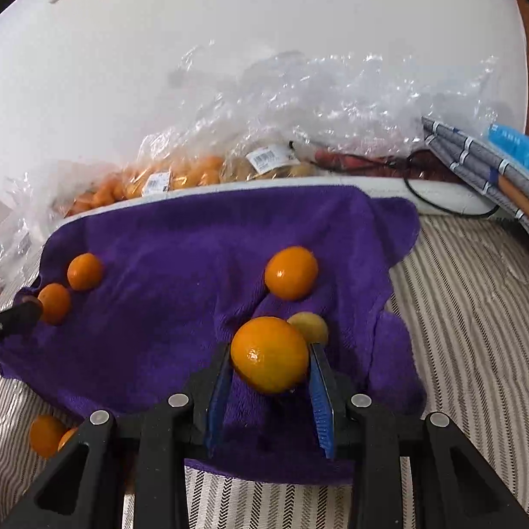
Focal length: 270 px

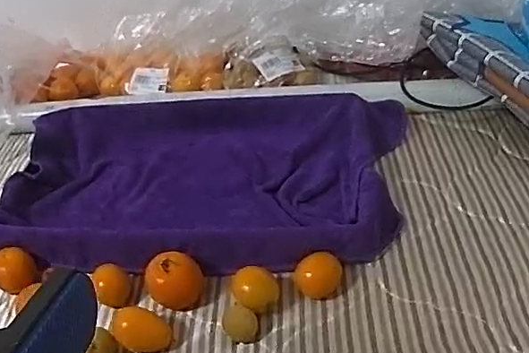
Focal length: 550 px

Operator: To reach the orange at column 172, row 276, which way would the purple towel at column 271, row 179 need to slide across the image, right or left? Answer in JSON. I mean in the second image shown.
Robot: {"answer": "left"}
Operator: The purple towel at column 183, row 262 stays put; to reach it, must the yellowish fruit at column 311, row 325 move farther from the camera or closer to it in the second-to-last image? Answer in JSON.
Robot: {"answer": "farther"}
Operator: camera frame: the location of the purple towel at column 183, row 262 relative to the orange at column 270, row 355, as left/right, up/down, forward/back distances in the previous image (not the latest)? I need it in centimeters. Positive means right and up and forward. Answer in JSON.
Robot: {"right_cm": -7, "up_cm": 5, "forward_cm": 12}
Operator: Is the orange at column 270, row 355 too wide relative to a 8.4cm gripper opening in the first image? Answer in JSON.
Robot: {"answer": false}
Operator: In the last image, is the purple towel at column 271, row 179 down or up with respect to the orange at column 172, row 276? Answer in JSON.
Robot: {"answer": "up"}
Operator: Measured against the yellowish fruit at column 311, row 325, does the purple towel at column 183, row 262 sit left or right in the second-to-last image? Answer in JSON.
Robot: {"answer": "left"}
